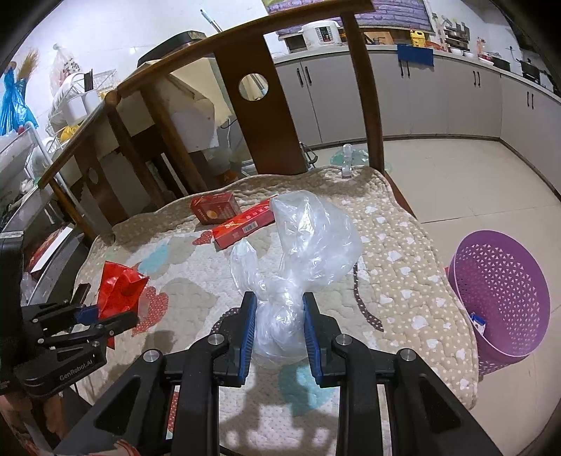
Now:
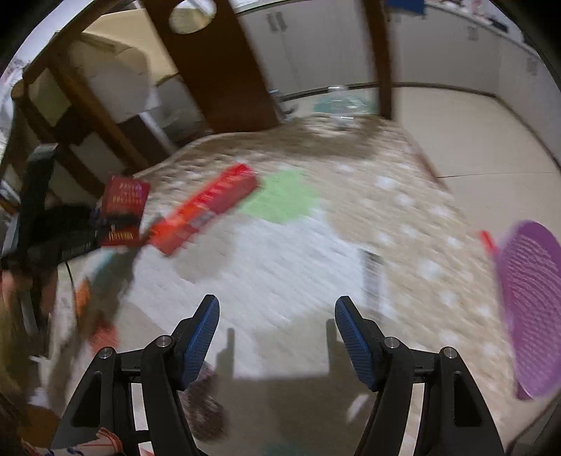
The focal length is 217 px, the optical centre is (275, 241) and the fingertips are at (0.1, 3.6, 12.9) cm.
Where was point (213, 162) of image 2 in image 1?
[257, 193]
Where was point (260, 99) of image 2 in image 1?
[294, 153]
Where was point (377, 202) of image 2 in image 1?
[363, 220]
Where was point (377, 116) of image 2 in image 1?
[370, 167]
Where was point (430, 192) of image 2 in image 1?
[398, 213]
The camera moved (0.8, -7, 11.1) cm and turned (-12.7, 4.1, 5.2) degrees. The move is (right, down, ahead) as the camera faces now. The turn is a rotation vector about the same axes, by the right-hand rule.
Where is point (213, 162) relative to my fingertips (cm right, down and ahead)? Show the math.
In image 1: (257, 193)
Lens distortion: too large to triangulate
Depth by eye ≈ 27.5 cm
Right of the camera ≈ -8.6 cm
Down from the camera ≈ -10.9 cm
Offset = (right, down, depth) - fingertips = (-8.6, -10.9, 27.5) - (0.1, 3.6, 12.9) = (-8.7, -14.5, 14.6) cm
Between the fingers? no
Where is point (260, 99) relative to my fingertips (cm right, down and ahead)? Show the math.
In image 1: (294, 153)
Lens distortion: too large to triangulate
Depth by eye ≈ 21.3 cm
Right of the camera ≈ -1.8 cm
Down from the camera ≈ -16.6 cm
Offset = (right, down, depth) - fingertips = (-1.8, -16.6, 21.3) - (0.1, 3.6, 12.9) = (-1.9, -20.2, 8.4) cm
Between the fingers? no
